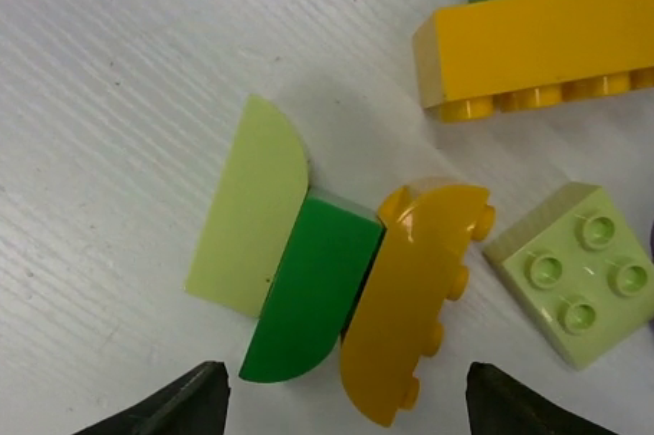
Query: The light green brick @ (577, 269) less wide than 1.4cm? Return a boolean.
Result: false
Query: Which is at less depth: the light green brick @ (577, 269) or the yellow lego @ (618, 35)?
Result: The yellow lego is nearer the lens.
